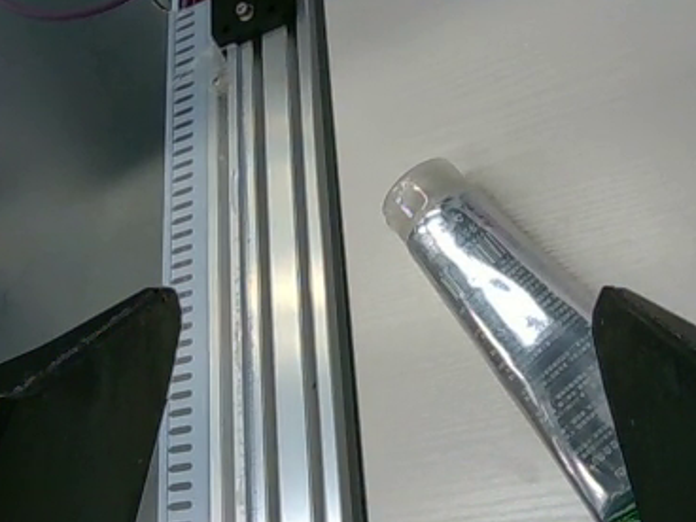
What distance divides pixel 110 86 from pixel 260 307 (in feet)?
0.855

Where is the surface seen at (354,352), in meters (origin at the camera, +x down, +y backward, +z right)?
(0.051, -0.426, 0.004)

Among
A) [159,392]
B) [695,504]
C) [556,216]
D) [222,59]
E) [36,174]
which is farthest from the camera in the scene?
[36,174]

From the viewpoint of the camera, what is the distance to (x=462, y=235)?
0.366 meters

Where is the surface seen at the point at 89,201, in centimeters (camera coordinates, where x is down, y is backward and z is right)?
(-4.7, -58.0, -19.8)

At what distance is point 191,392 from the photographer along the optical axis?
47.8cm

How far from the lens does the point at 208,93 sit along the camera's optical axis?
1.786 feet

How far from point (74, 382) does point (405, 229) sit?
0.287 meters

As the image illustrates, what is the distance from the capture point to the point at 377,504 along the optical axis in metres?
0.395

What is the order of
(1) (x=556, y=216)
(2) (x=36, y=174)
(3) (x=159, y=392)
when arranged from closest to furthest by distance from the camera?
(3) (x=159, y=392) < (1) (x=556, y=216) < (2) (x=36, y=174)

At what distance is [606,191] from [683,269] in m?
0.056

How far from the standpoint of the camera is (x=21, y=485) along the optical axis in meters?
0.094

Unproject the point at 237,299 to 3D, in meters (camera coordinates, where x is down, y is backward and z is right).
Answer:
(0.024, -0.479, -0.070)

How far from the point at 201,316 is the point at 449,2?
257 millimetres

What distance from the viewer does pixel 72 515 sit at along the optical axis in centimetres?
10.8

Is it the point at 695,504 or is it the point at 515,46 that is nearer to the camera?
the point at 695,504

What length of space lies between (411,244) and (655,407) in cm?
27.2

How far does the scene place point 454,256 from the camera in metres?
0.366

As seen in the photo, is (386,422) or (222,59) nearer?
(386,422)

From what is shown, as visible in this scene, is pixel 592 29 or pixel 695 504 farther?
pixel 592 29

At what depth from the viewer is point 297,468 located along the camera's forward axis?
16.76 inches

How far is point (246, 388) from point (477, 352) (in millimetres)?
149

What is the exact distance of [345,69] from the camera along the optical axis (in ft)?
1.589
